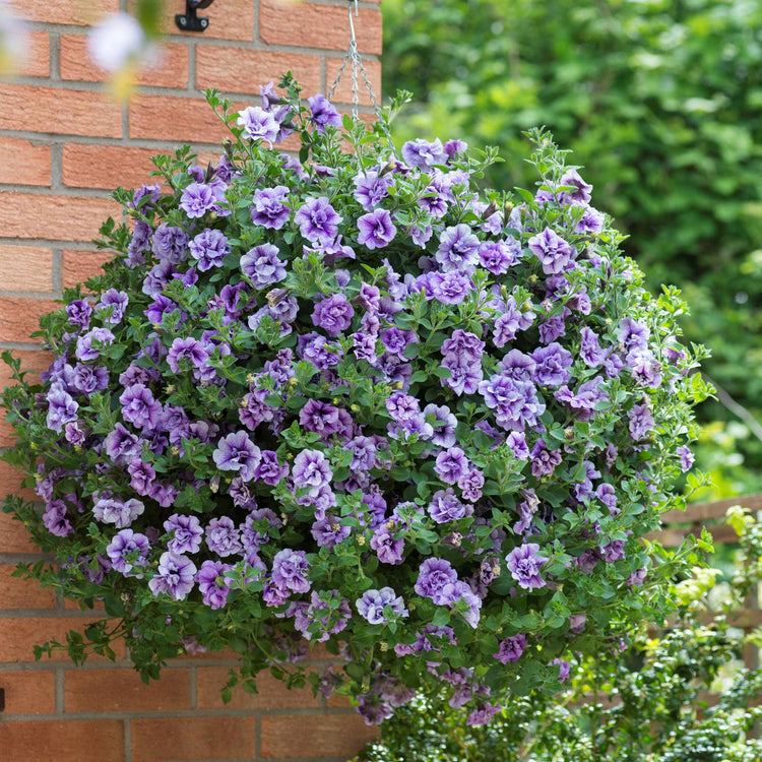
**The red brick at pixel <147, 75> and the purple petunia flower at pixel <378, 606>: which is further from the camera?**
The red brick

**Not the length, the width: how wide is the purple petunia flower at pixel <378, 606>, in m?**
0.060 metres

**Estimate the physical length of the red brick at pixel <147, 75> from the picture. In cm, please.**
20.1 centimetres

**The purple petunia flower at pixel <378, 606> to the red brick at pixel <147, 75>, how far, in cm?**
99.3 centimetres

